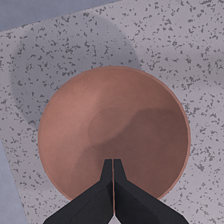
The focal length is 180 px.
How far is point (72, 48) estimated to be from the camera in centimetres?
23.7

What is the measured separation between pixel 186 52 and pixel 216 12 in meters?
0.060

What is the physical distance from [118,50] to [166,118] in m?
0.107

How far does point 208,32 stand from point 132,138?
16.8cm

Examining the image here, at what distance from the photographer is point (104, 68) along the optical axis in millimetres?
190

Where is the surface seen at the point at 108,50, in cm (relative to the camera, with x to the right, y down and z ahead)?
(-0.4, -8.0, 23.7)

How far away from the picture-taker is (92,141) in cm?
25.0

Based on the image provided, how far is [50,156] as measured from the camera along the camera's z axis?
8.50 inches

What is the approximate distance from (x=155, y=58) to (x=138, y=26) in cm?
4.6

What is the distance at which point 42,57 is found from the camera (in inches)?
9.41

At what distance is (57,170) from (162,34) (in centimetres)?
21.4

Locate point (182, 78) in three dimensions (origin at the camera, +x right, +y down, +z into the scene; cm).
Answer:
(9.3, -4.4, 24.2)

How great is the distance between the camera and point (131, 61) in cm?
23.9

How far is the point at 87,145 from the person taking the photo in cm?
25.0

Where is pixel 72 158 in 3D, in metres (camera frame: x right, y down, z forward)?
(-0.051, 0.061, 0.239)

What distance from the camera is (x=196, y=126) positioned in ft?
0.822

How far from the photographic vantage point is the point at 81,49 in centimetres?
23.7
